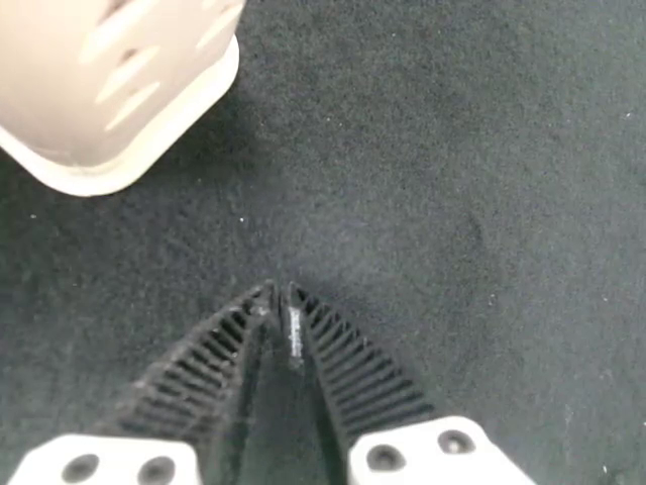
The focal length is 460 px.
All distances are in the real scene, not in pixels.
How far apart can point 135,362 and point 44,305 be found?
1.11 inches

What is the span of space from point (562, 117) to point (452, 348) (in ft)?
0.355

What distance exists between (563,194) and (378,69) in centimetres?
9.3

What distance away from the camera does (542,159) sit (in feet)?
0.611

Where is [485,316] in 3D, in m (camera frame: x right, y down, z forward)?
(0.062, 0.030, 0.169)

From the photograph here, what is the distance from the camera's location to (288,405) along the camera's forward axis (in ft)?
0.450

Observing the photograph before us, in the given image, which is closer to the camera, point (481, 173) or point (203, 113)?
point (203, 113)

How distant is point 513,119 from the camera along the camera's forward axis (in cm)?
18.3

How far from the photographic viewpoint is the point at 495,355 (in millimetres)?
169

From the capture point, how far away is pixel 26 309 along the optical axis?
0.121 meters

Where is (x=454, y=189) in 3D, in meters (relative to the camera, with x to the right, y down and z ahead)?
(0.051, -0.016, 0.171)

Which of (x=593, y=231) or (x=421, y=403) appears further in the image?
(x=593, y=231)

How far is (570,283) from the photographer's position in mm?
185

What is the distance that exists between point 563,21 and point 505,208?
0.091 meters

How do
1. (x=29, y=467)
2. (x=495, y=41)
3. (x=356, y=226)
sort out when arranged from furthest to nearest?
(x=495, y=41)
(x=356, y=226)
(x=29, y=467)

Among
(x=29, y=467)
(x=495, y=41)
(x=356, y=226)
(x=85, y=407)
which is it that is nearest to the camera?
(x=29, y=467)

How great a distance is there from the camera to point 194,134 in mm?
141

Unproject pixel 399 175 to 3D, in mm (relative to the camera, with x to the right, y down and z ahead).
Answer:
(29, -21, 163)

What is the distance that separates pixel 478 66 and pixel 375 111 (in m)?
0.051

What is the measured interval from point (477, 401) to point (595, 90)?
143 mm

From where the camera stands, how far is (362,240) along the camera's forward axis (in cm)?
15.6

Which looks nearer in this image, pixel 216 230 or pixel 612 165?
pixel 216 230

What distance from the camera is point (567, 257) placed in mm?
185
